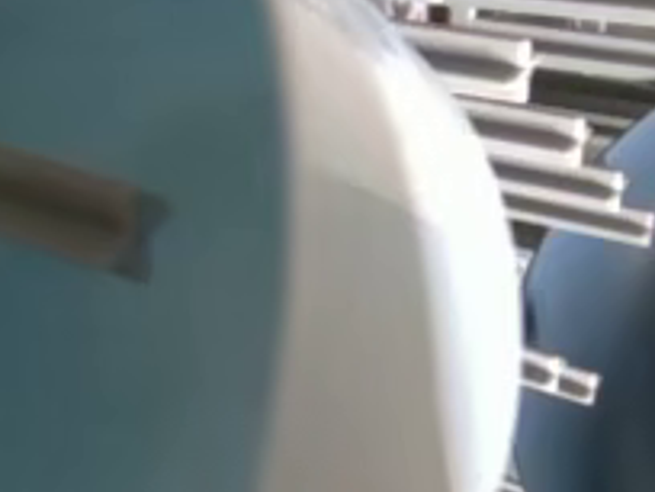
Measure the straight-line distance from pixel (x=650, y=413) to pixel (x=585, y=56). In m, please.
Close to 0.119 m.
Check whether the distance from the camera to pixel (x=560, y=397) is below 0.5 m.
yes
What's the camera depth reading for pixel (x=608, y=249)? In m, please.
The depth is 0.372 m.
what is distance of pixel (x=650, y=413) to the camera
In m, please.
I'd say 0.366 m.
Please report the distance between the lens and pixel (x=585, y=56). In m, please.
Approximately 0.365 m.
Tell me the distance between pixel (x=608, y=249) and pixel (x=602, y=127). In m, please.
Straight line: 0.047 m.
Where along the depth axis is pixel (x=602, y=127), counting from the camera? In m, please.
Its depth is about 0.391 m.
